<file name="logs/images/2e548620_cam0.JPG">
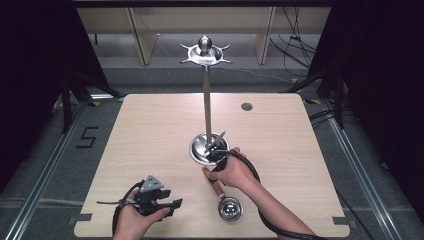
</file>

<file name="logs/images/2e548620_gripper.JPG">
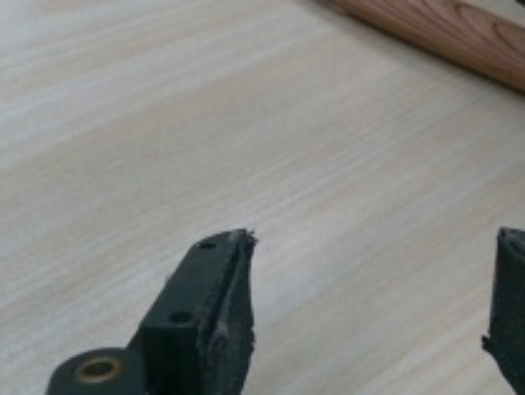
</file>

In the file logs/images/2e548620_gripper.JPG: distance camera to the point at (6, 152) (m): 0.173
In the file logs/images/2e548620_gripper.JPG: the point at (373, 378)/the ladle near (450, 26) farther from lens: ladle near (450, 26)
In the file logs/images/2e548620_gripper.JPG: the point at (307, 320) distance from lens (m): 0.155
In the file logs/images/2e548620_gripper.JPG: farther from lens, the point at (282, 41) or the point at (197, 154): point at (282, 41)
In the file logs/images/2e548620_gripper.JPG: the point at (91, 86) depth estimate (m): 0.188
